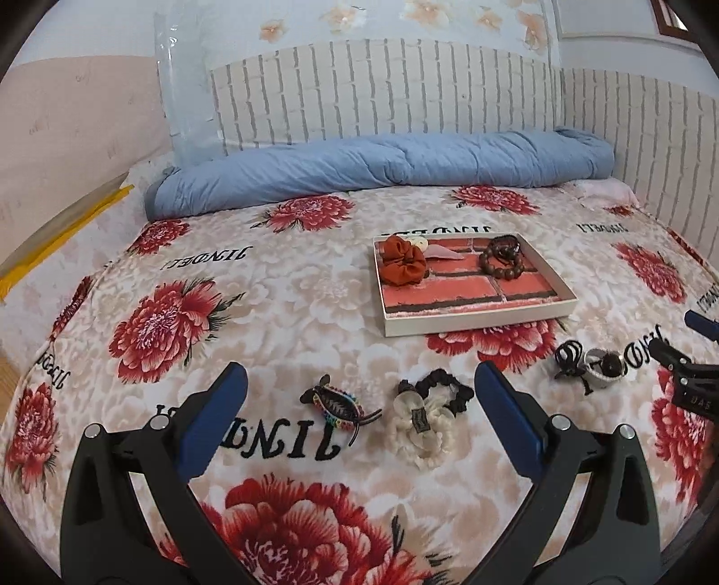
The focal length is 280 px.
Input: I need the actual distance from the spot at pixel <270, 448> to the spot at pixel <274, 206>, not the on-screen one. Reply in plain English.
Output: The segment joining the spot at pixel <270, 448> and the spot at pixel <274, 206> has a length of 772 millimetres.
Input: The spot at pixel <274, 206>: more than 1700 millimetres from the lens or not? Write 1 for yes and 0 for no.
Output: 0
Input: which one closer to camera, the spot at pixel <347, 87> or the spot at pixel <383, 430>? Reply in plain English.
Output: In this photo, of the spot at pixel <347, 87> and the spot at pixel <383, 430>, the one closer to the camera is the spot at pixel <383, 430>.
